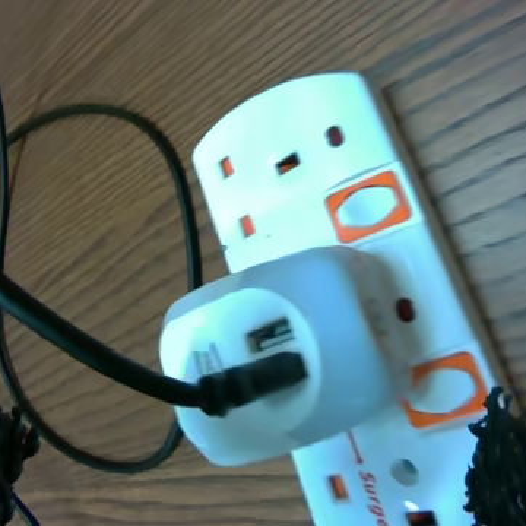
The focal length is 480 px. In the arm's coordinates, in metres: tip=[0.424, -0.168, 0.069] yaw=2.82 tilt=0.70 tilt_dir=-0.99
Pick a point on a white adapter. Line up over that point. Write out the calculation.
White adapter: at (300, 306)
Spot straight below the gripper: (296, 408)
Error right in the image ≈ 0.001 m
Error up in the image ≈ 0.023 m
Image right, in the arm's axes = (cos(yaw), sin(yaw)) = (cos(2.82), sin(2.82)) = (-0.949, 0.316)
Image up, in the arm's axes = (-sin(yaw), cos(yaw)) = (-0.316, -0.949)
Move = error right · image right + error up · image up = 0.001 · (-0.949, 0.316) + 0.023 · (-0.316, -0.949) = (-0.008, -0.022) m
Goal = tip + move = (0.424, -0.168) + (-0.008, -0.022) = (0.416, -0.190) m
Length of the move = √((-0.008)² + (-0.022)²) = 0.023 m
Lined up before the move (within 0.02 m)? 0.023 ≥ 0.02, so no
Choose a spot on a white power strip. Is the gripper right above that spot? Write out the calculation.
White power strip: at (311, 184)
Spot straight below the gripper: (296, 408)
Error right in the image ≈ -0.014 m (as if seen from straight overhead; perspective puts the point's pixel right of the landing spot)
Error up in the image ≈ 0.057 m
Image right, in the arm's axes = (cos(yaw), sin(yaw)) = (cos(2.82), sin(2.82)) = (-0.949, 0.316)
Image up, in the arm's axes = (-sin(yaw), cos(yaw)) = (-0.316, -0.949)
Move = error right · image right + error up · image up = -0.014 · (-0.949, 0.316) + 0.057 · (-0.316, -0.949) = (-0.005, -0.059) m
Goal = tip + move = (0.424, -0.168) + (-0.005, -0.059) = (0.419, -0.227) m
Length of the move = √((-0.005)² + (-0.059)²) = 0.059 m
Lined up (within 0.02 m)? 0.059 ≥ 0.02, so no
